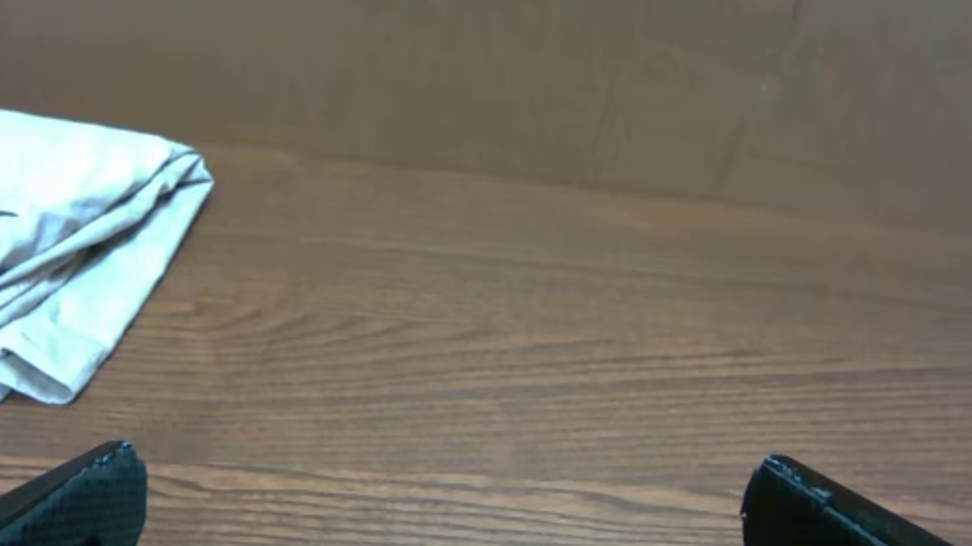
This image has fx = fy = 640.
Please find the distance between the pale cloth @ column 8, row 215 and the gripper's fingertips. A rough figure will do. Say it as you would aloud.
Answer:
Thirty-six centimetres.
